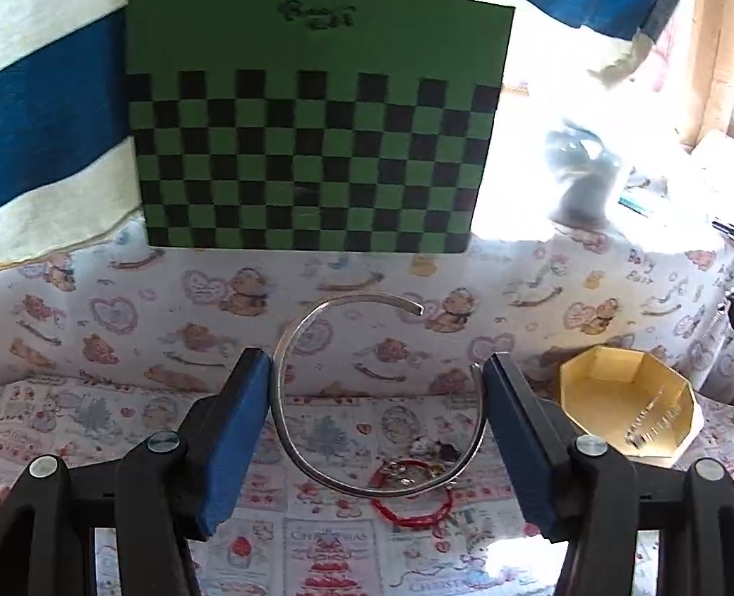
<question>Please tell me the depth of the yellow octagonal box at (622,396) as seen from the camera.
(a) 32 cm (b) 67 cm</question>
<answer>a</answer>
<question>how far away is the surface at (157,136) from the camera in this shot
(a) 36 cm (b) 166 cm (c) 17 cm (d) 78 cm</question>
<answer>c</answer>
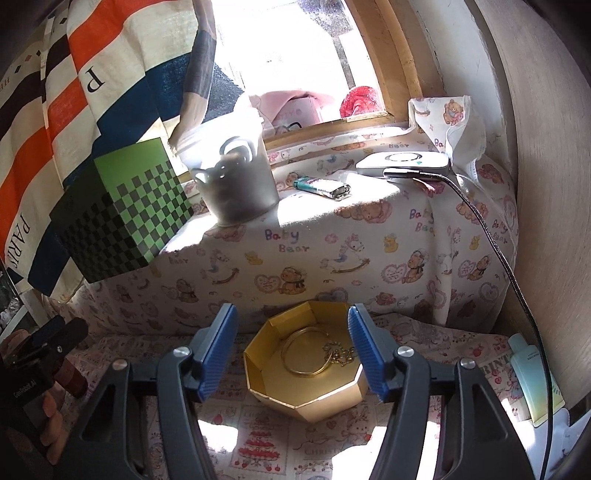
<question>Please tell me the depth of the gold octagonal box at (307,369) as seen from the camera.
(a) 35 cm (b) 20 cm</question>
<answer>b</answer>
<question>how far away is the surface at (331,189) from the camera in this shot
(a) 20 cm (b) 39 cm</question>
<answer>a</answer>
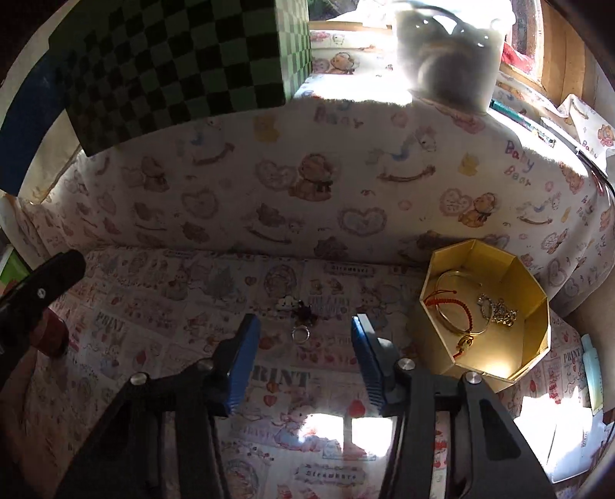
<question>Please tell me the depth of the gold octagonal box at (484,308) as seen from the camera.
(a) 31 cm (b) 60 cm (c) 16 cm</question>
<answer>c</answer>
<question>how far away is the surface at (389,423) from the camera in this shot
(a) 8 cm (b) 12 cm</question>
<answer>b</answer>
